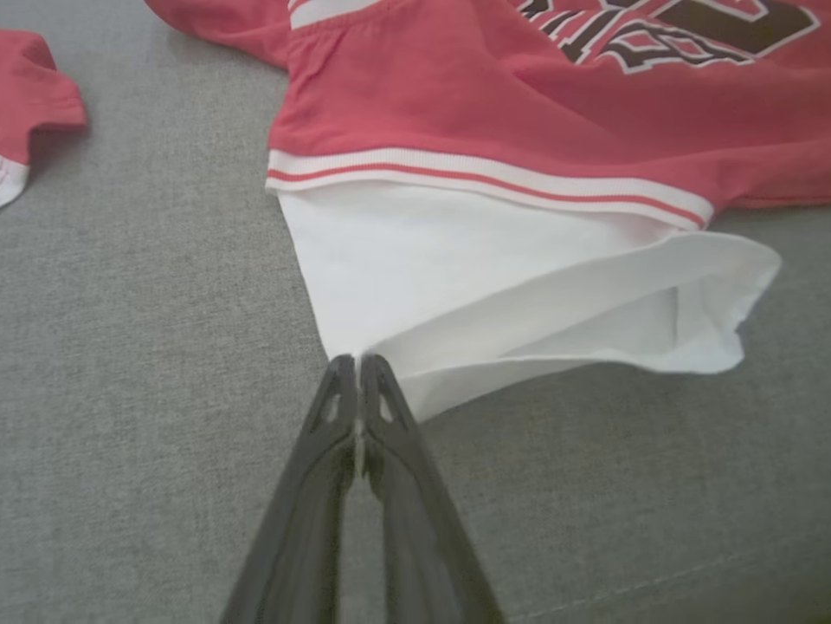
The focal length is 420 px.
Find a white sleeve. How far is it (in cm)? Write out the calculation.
Location: (496, 286)
Opposite edges: (307, 287), (741, 346)
Size in pixels = √((741 - 307)² + (346 - 287)²) = 438 px
Actual size ≈ 13.8 cm
Distance = focal length × actual size / size in pixels = 420 × 13.8 / 438 = 13.2 cm
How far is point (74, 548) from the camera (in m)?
0.116
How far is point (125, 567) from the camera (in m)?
0.115
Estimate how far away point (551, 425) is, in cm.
12.8
